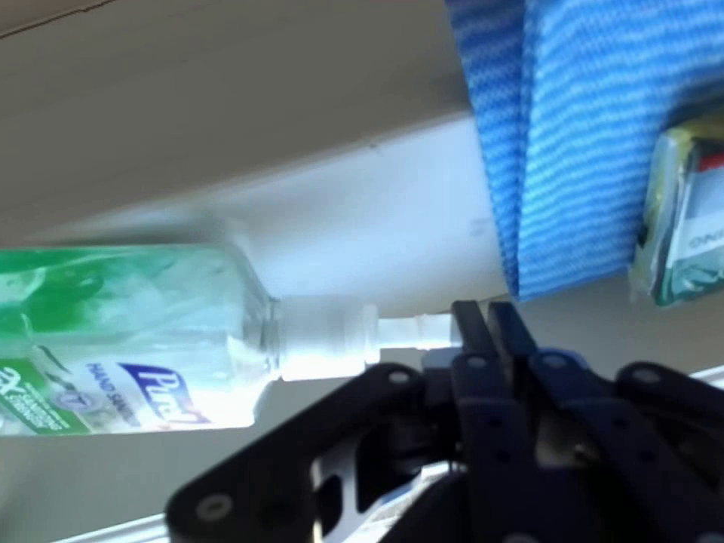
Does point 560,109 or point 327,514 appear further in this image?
point 560,109

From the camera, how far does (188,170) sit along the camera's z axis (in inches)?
6.77

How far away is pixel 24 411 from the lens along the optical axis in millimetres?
175

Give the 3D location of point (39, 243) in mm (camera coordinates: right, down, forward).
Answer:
(-99, -9, 174)

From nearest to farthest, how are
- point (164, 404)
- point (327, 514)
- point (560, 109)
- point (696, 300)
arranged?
point (327, 514), point (560, 109), point (164, 404), point (696, 300)

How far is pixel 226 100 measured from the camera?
197mm

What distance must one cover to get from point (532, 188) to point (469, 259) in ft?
0.162

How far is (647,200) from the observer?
0.176 metres

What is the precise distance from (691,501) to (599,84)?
111mm

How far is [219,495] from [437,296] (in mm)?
153

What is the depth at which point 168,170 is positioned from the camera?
174mm

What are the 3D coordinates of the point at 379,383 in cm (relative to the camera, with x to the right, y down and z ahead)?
(0.4, 2.4, 11.7)

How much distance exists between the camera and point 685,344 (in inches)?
8.00

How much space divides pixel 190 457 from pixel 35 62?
19.8 centimetres

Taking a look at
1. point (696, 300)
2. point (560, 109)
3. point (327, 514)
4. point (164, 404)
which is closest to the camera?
point (327, 514)

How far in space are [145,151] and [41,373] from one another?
0.250ft

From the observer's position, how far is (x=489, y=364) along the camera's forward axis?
0.414 feet

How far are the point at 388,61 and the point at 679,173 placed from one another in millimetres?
97

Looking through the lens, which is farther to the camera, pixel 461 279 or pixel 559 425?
pixel 461 279

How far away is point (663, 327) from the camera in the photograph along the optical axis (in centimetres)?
20.7

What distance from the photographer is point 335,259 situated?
0.202 meters

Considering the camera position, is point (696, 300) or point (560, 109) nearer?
point (560, 109)

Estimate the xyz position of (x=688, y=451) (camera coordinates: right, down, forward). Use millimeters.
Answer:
(65, 36, 108)
